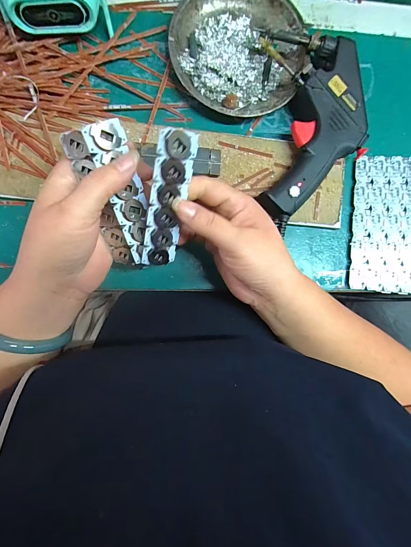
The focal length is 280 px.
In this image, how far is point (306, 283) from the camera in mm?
244

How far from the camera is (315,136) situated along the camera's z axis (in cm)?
28.2

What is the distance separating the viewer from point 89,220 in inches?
7.54

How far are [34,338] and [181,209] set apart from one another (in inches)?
5.85

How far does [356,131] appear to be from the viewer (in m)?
0.287

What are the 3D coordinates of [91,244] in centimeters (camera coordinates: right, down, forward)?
(-8.2, -2.1, 20.4)

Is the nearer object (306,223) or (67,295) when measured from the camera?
(67,295)

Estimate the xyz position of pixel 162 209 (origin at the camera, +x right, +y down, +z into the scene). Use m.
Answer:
(-0.033, -0.049, 0.217)

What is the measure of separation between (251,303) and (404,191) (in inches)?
8.72

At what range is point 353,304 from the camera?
546 mm

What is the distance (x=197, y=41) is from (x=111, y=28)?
0.088 metres

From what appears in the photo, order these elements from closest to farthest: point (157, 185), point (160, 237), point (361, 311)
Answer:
point (157, 185) < point (160, 237) < point (361, 311)

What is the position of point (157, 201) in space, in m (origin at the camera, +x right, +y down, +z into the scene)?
(-0.036, -0.054, 0.213)

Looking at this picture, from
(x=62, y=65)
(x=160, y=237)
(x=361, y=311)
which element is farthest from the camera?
(x=361, y=311)

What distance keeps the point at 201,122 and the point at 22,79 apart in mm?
176

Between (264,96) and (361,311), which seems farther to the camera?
(361,311)

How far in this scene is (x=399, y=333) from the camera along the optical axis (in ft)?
1.665

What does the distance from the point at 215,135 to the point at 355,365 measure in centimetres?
26.1

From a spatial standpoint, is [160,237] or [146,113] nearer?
[160,237]

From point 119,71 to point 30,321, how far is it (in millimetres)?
270

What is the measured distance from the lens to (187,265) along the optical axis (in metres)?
0.301

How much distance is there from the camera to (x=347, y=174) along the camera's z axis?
32.2cm

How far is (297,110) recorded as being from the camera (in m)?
0.313
